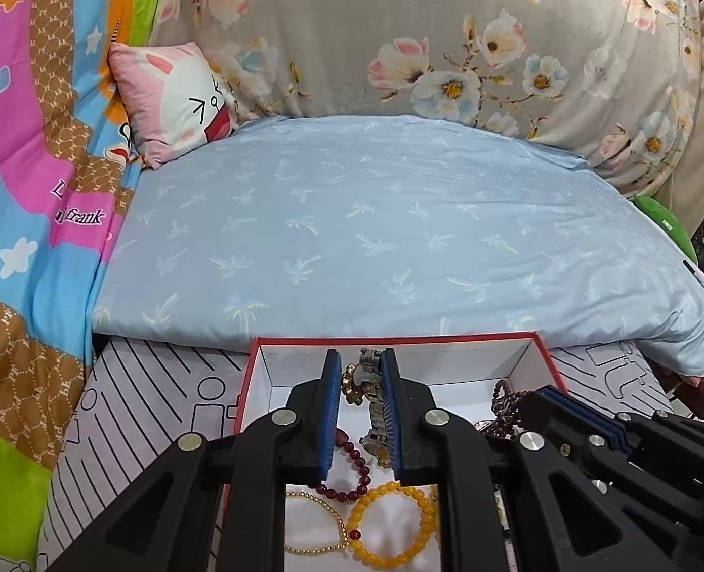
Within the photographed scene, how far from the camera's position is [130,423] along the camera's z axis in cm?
20.4

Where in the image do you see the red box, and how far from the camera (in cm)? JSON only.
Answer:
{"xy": [544, 353], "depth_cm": 21.2}

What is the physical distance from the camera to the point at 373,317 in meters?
0.278

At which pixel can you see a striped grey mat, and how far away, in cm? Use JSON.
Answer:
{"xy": [157, 383], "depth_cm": 24.0}

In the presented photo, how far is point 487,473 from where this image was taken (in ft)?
0.183

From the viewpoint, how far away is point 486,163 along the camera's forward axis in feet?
2.206

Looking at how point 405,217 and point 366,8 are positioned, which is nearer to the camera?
point 405,217

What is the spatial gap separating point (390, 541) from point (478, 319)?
0.681ft

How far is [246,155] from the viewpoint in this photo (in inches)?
24.11

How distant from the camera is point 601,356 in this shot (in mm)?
276

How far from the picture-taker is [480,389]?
0.840ft

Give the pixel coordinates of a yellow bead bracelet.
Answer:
(392, 525)

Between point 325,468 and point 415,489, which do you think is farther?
point 415,489

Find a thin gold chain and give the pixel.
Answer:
[319, 520]

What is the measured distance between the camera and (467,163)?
66.3 cm

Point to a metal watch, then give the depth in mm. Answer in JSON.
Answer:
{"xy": [372, 394], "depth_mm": 125}

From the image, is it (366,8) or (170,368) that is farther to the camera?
(366,8)

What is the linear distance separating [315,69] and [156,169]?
0.527m

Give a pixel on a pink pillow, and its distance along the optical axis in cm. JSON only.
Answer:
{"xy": [172, 100], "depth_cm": 54.6}

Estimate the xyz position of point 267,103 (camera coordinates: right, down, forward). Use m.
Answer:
(-0.264, -0.560, 0.815)

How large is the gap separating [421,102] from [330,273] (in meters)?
0.781

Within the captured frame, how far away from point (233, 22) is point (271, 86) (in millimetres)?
253

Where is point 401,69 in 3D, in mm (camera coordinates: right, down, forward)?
(140, -629, 740)
